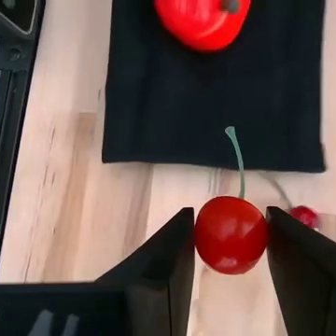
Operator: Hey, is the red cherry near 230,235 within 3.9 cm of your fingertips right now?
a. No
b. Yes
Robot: b
